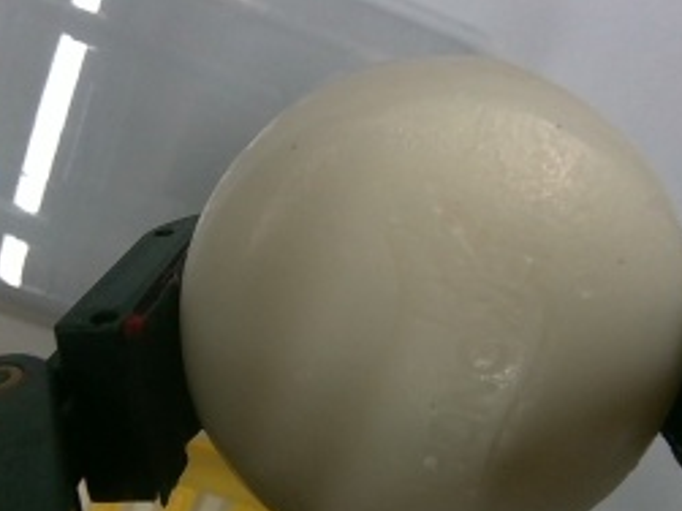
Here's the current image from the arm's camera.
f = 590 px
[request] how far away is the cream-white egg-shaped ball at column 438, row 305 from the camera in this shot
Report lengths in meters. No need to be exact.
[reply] 0.07
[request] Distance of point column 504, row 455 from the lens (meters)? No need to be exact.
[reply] 0.07
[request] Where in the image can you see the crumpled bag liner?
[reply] Not in the image
